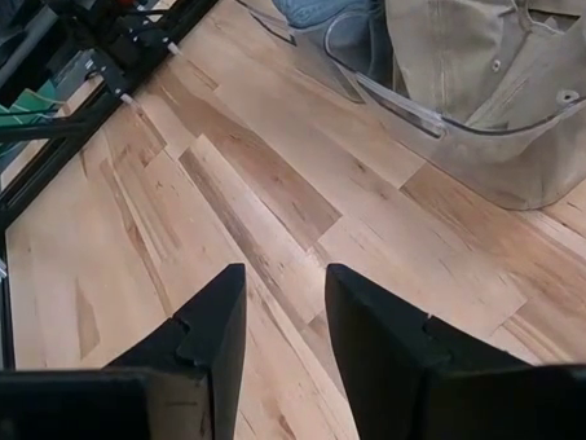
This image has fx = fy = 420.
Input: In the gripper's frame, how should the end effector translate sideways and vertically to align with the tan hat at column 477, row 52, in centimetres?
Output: You'd move 14.3 cm to the right and 5.7 cm up.
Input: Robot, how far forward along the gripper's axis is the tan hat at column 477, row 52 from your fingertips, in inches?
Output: Something like 8.3 in.
